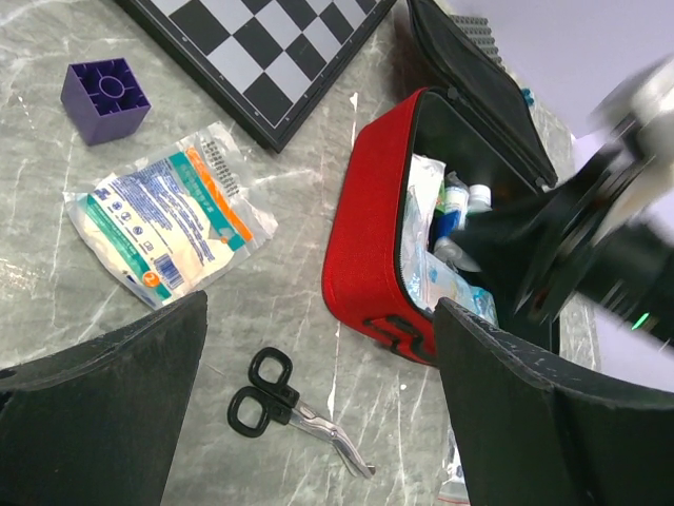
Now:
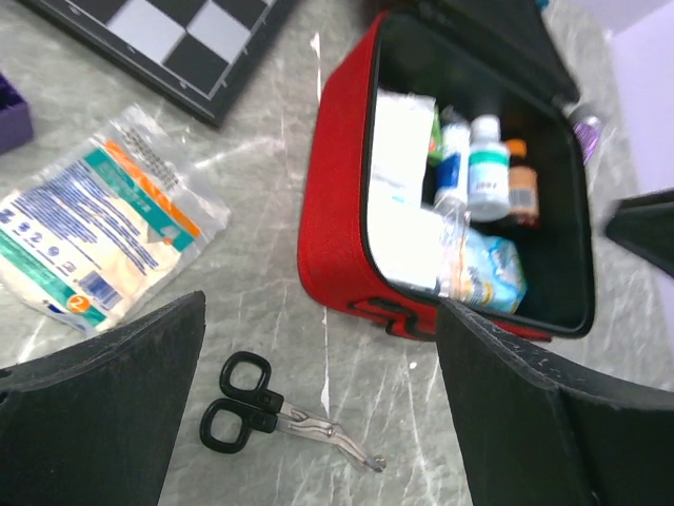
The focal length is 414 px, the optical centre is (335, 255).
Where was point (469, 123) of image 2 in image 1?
[467, 188]
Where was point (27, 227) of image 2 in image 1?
[120, 206]
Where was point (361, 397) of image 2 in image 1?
[359, 408]
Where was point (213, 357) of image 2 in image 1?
[245, 349]
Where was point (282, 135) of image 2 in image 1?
[321, 169]
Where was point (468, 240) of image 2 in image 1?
[458, 285]
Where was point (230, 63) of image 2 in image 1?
[294, 103]
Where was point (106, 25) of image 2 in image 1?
[206, 55]
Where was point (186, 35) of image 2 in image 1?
[264, 75]
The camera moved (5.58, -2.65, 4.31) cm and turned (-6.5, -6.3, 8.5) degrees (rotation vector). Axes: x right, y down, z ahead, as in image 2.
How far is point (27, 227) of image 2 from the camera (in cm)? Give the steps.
Match in image 1: (120, 206)
Lens distortion: small
With the camera's turn undone = (120, 206) rotated by (6.5, 6.3, -8.5) degrees = (164, 190)
Parallax in x = 164 - 27 = 137 px
Pixels from centre = 164 - 335 = -171 px
Depth = (focal length × move right - pixels from centre × move ahead) / parallax = (414 × 5.58 - (-171) × 4.31) / 137 = (2310.12 - (-737.01)) / 137 = 3047.13 / 137 = 22.2 cm
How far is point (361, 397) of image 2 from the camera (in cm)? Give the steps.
Match in image 1: (359, 408)
Lens distortion: small
With the camera's turn undone = (359, 408) rotated by (6.5, 6.3, -8.5) degrees = (422, 350)
Parallax in x = 422 - 361 = 61 px
Pixels from centre = 422 - 335 = 87 px
Depth = (focal length × move right - pixels from centre × move ahead) / parallax = (414 × 5.58 - 87 × 4.31) / 61 = (2310.12 - 374.97) / 61 = 1935.15 / 61 = 31.7 cm
